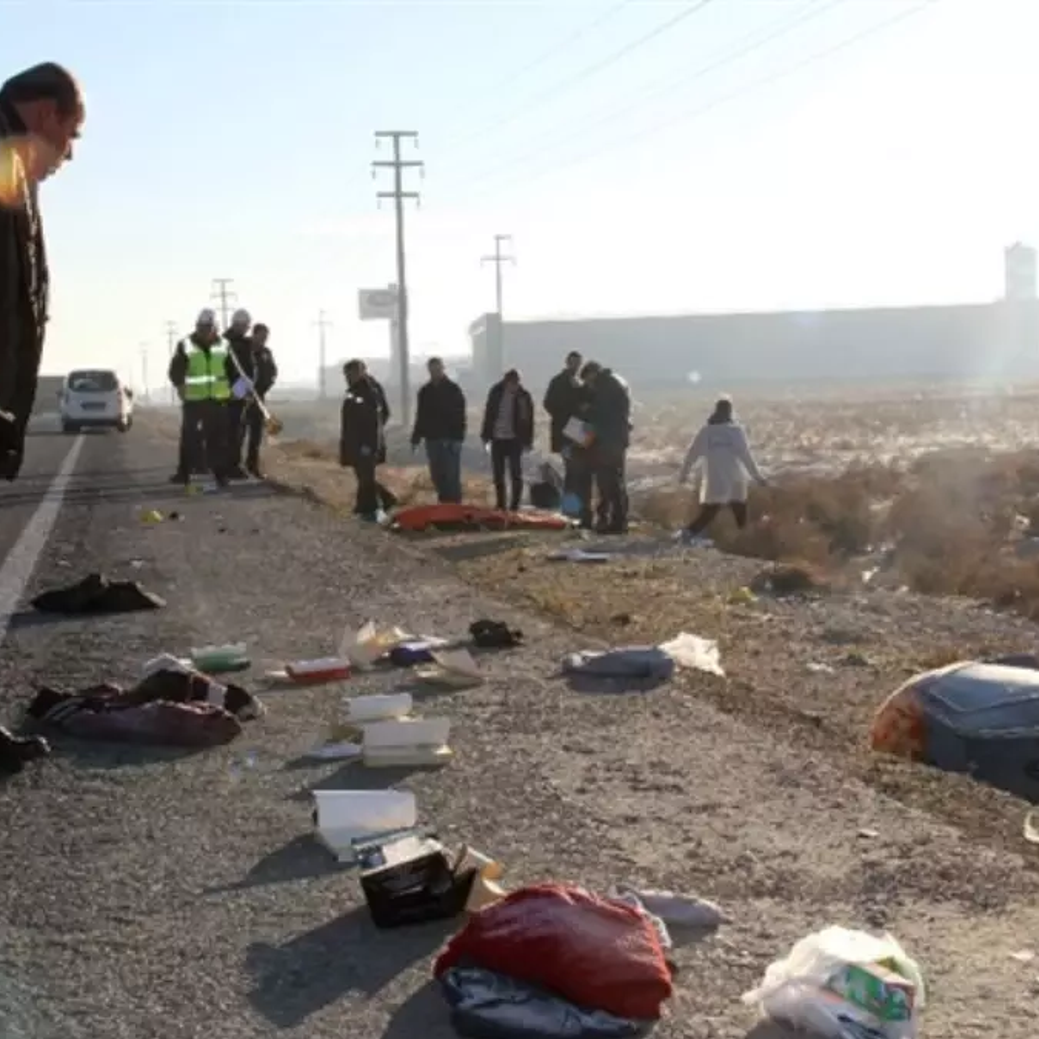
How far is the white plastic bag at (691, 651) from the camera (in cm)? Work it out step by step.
Edge pixels: (657, 645), (721, 660)
True size ≈ 30.2 cm
Apparent size = √((721 - 657)² + (660 - 645)²) = 66 px
Focal length ≈ 1900 px
Distance from the camera = focal length × true size / apparent size = 1900 × 30.2 / 66 = 869.4 cm
